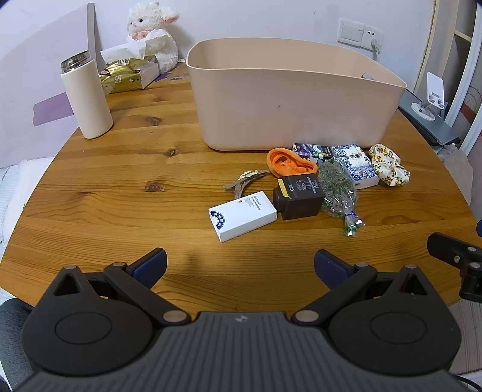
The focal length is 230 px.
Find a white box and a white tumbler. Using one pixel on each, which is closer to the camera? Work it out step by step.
White box: pixel (235, 218), depth ≈ 21.2 cm
White tumbler: pixel (79, 75), depth ≈ 24.3 cm
Compare the depths: 21.2 < 24.3
Closer: white box
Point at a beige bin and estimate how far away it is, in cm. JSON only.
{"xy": [263, 93], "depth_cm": 21.7}
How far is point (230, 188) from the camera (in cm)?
25.4
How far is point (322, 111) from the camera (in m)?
0.237
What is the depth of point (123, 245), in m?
0.205
